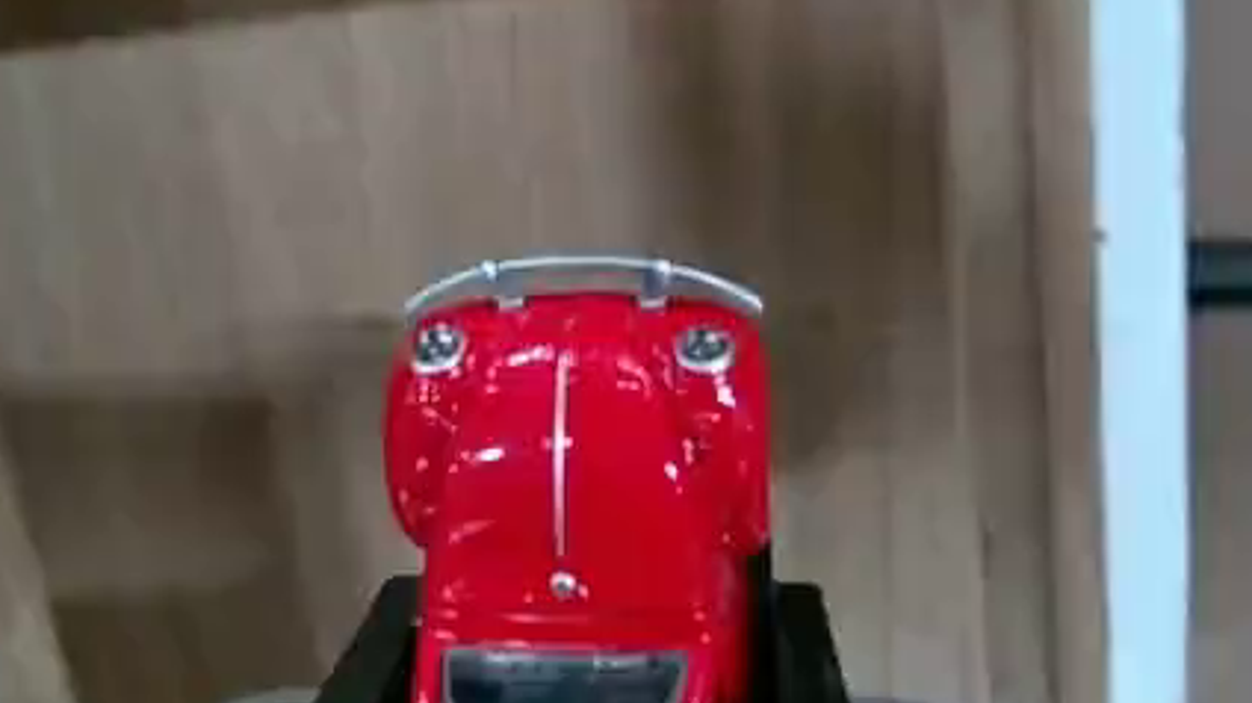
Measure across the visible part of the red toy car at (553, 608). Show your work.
Real span ≈ 3.6 cm
Edge pixels: (420, 608), (751, 608)
Span in pixels = 751 - 420 = 331 px
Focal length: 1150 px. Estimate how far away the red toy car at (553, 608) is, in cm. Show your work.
Depth = focal length · real span / span in pixels = 1150 · 3.6 / 331 = 12.5 cm
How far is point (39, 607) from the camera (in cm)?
13.6
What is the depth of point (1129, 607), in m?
0.134
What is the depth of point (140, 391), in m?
0.206
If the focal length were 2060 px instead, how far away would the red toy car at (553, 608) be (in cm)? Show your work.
Depth = focal length · real span / span in pixels = 2060 · 3.6 / 331 = 22.4 cm
